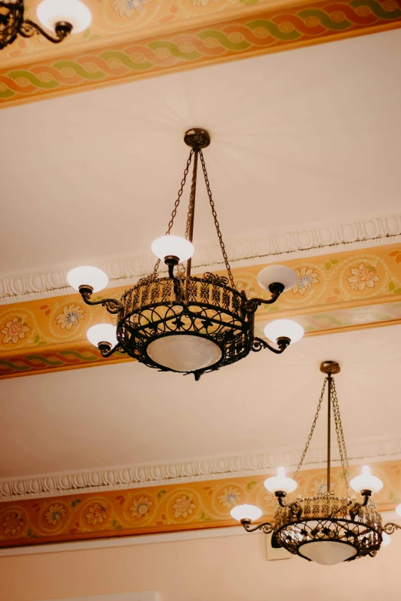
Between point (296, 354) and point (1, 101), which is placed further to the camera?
point (296, 354)

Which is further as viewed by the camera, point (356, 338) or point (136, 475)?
point (136, 475)

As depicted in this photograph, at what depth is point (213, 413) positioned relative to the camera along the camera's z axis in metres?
5.93

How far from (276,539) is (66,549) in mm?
2557

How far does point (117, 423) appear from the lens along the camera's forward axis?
6.09 metres

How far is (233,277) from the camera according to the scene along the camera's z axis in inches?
184

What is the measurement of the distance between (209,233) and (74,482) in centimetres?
328

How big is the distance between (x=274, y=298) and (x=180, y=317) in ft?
1.46

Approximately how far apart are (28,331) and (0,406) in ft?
4.07

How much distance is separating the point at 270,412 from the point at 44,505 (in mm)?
2524

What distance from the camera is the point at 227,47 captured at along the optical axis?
338cm

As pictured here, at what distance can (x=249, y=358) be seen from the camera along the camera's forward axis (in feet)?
17.3

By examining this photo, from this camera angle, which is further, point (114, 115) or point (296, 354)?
point (296, 354)

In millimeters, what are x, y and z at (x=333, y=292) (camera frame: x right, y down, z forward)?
(818, -52, 4480)

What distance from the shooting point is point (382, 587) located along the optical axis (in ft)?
18.9

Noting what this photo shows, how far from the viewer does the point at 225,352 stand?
137 inches

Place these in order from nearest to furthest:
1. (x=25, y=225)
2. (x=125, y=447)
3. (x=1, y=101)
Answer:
(x=1, y=101) < (x=25, y=225) < (x=125, y=447)

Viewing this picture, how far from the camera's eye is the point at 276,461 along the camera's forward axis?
6445mm

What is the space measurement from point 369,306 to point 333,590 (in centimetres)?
269

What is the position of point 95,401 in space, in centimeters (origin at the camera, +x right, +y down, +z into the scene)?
(-83, 80, 580)

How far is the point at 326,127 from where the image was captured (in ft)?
13.1

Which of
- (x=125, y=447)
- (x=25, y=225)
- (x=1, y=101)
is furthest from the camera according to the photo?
(x=125, y=447)

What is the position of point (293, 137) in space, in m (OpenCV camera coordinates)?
(0.52, -0.91, 4.04)
